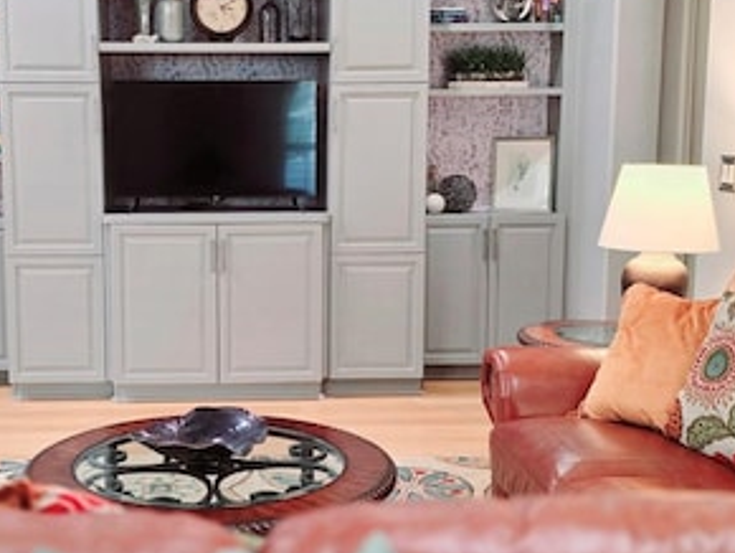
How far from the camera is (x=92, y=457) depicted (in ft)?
8.93

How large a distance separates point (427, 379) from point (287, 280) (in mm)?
1037

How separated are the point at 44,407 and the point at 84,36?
177 centimetres

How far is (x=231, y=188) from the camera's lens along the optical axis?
16.9ft

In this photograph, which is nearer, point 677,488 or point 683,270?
point 677,488

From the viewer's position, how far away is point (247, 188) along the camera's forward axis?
5157 millimetres

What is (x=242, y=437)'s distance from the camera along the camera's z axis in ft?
8.94

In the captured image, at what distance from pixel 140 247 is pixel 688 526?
4.11 metres

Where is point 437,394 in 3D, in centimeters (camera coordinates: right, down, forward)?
(34, 59, 533)

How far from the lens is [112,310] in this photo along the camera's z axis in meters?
4.95

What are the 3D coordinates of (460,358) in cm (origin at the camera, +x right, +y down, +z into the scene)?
(47, 43, 556)

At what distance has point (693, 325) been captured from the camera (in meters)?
3.02

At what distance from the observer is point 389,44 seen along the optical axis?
504 cm

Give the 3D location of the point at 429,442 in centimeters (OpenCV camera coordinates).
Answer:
(26, 71, 452)

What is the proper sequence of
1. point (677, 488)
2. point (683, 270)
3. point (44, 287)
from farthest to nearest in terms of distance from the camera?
1. point (44, 287)
2. point (683, 270)
3. point (677, 488)

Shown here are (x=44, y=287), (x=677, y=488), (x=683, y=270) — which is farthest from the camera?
(x=44, y=287)

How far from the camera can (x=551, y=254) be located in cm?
554

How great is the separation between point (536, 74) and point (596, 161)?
2.65 ft

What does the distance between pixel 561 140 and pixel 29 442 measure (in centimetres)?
310

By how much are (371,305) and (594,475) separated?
265 centimetres

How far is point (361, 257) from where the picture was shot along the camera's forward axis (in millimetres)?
5155

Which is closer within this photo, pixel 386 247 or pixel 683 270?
pixel 683 270

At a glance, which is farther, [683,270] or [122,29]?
[122,29]
